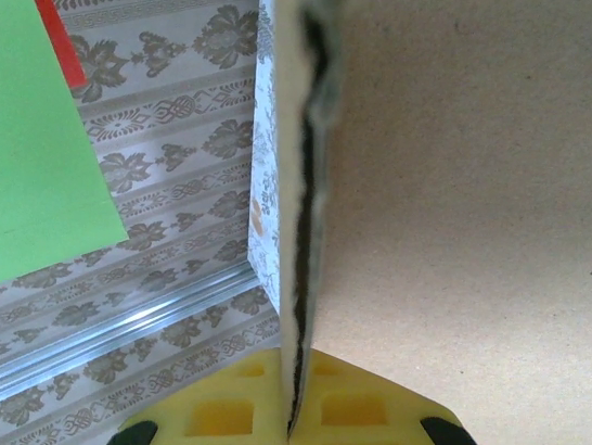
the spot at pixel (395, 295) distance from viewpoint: 0.15 m
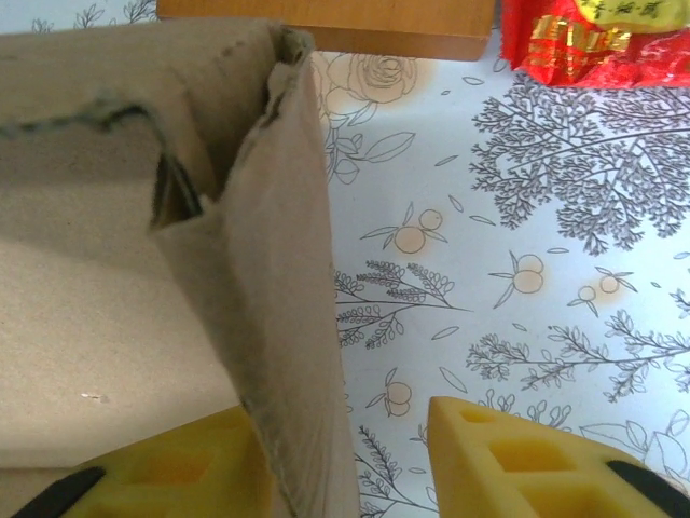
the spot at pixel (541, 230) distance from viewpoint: 0.16 m
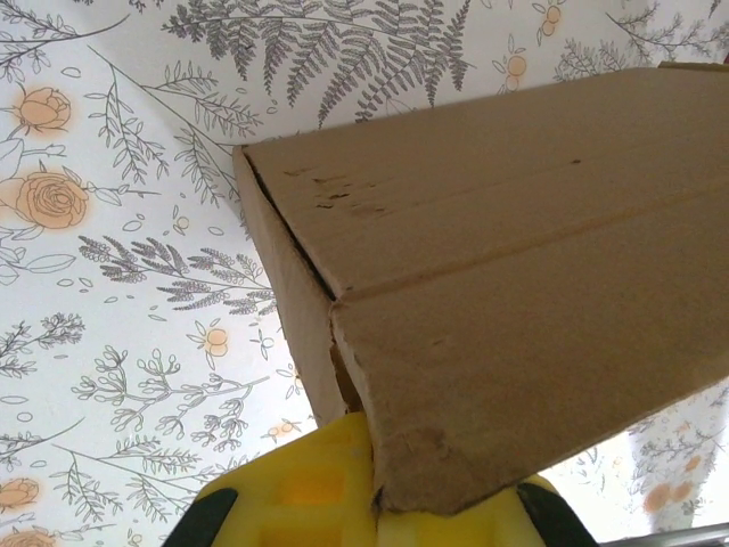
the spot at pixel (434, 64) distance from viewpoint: 0.25 m
